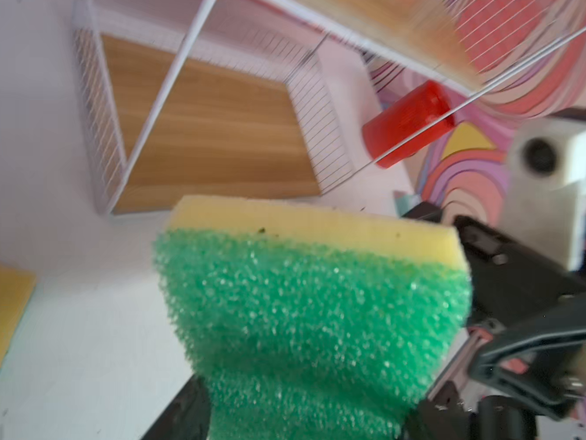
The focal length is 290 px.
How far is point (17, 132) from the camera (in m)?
0.249
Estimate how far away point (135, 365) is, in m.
0.249
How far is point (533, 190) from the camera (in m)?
0.189
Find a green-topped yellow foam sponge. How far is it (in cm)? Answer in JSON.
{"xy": [318, 303], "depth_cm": 6.4}
